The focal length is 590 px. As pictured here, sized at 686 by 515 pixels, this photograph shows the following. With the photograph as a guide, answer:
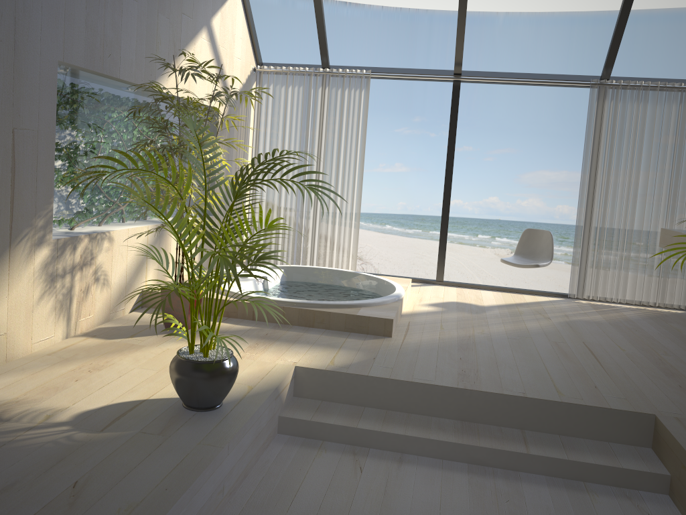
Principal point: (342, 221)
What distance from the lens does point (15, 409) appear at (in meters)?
2.45

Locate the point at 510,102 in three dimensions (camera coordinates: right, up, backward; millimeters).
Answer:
(4395, 3125, -15594)

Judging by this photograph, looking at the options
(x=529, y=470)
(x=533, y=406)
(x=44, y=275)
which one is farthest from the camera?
(x=44, y=275)

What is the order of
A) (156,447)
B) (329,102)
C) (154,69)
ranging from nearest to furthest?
(156,447) → (154,69) → (329,102)

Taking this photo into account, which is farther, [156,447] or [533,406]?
[533,406]

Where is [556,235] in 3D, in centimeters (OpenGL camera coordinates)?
(556, -36, -1545)

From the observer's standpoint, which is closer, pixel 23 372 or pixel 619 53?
pixel 23 372

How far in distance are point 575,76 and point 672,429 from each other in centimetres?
384

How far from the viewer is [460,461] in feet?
9.28

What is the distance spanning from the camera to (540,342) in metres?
4.11

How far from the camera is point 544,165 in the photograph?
1544cm

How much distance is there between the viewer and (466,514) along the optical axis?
7.85 ft

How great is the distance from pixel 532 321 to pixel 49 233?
11.6ft

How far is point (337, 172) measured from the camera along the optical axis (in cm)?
604

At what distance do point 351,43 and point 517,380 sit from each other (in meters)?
13.7

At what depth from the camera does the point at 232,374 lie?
8.41 ft

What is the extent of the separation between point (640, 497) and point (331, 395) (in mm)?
1527

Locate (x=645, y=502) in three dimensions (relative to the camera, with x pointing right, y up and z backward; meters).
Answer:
(1.32, -1.22, -2.59)

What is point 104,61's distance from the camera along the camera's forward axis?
359cm

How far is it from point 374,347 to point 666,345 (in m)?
2.21

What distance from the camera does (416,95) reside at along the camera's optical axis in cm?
1596

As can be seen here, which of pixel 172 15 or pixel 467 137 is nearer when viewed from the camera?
pixel 172 15

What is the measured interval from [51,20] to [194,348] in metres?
1.89
